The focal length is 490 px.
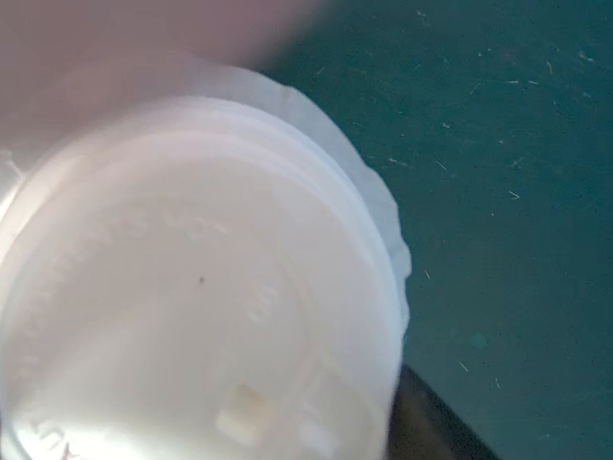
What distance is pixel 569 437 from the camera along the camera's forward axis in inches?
13.69

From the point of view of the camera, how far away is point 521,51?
11.66 inches

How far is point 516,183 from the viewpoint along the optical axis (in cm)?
31.0

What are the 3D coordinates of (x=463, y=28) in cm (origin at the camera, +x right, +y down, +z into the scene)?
(8.4, -10.6, 28.7)

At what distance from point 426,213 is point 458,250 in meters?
0.027

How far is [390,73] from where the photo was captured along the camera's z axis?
0.283 metres

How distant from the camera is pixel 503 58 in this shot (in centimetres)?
29.5

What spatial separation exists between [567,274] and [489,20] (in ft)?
0.459

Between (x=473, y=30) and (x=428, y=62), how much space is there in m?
0.030

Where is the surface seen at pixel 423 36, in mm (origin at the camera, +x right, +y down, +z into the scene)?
(63, -101, 282)

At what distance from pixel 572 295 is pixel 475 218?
0.224 feet

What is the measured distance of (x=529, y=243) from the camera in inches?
12.57

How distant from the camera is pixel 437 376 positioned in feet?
1.061

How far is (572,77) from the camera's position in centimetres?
30.5

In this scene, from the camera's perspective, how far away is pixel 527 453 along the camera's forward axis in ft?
1.130

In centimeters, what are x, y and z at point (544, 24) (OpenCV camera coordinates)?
(12.7, -10.8, 29.6)

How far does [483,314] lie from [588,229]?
0.237 feet
